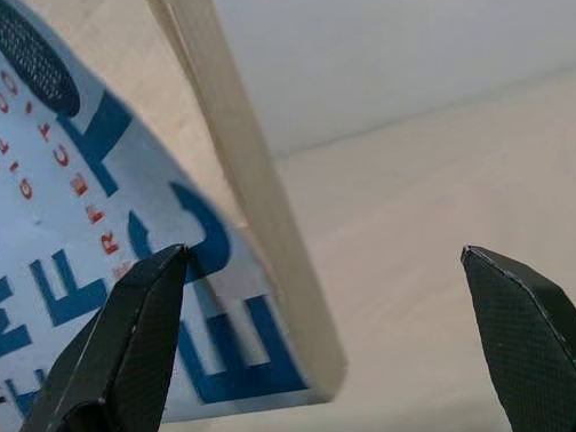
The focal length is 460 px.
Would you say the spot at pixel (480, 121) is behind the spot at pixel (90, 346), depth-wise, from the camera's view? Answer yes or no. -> yes
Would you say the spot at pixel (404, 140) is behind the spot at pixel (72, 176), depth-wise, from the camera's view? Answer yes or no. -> yes
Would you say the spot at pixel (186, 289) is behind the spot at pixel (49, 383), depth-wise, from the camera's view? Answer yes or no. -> yes
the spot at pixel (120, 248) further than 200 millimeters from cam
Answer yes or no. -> no
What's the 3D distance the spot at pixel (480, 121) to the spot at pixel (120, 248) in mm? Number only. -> 833
